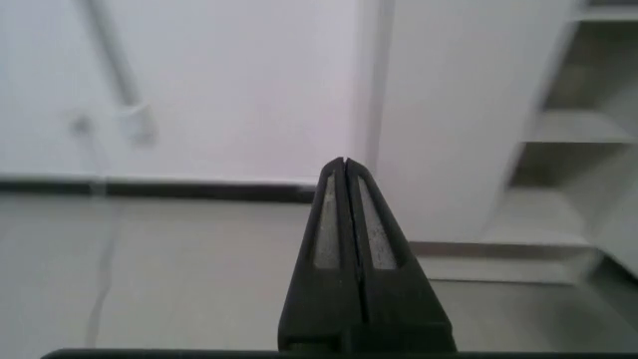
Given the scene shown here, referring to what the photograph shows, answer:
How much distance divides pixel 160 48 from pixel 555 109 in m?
0.716

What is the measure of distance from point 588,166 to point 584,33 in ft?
0.725

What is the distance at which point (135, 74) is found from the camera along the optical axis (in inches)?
24.13

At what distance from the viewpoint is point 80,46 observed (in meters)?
0.590

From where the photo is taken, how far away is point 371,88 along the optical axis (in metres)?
0.392

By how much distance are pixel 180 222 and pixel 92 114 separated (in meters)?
0.287

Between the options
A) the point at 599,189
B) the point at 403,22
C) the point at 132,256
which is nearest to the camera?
the point at 403,22

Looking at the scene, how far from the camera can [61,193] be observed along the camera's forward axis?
30.35 inches

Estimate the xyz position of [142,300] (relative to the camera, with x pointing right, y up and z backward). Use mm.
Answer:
(-321, -213, -590)

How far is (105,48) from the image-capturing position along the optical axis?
1.890 ft

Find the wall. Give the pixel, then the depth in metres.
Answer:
(220, 90), 0.623 metres

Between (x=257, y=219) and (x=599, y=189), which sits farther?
(x=257, y=219)

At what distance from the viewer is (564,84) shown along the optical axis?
58.5 centimetres

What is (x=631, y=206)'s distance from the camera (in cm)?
46.8

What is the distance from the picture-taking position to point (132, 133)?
0.663 meters

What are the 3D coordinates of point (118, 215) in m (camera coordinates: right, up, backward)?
(-0.458, -0.073, -0.741)

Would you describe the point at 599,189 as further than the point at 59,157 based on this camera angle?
No

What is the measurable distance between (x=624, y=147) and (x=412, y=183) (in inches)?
13.13
